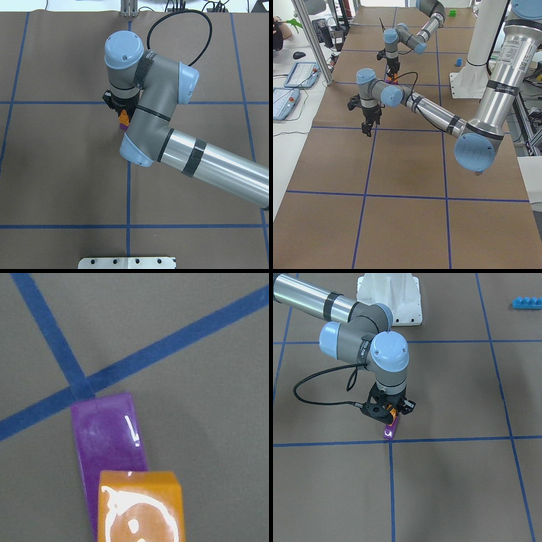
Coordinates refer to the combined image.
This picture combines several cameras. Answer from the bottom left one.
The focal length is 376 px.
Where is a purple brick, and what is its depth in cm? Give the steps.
Pixel: (106, 436)
Edge pixels: (80, 472), (145, 460)
Size in pixels = sqrt((145 - 80)^2 + (472 - 460)^2) = 66 px
True size ≈ 3.2 cm
Depth = focal length * true size / size in pixels = 376 * 3.2 / 66 = 18.2 cm
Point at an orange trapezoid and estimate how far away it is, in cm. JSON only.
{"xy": [140, 526], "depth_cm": 13.3}
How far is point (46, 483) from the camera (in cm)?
20.6
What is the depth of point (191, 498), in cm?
20.5
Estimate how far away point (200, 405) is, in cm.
20.4
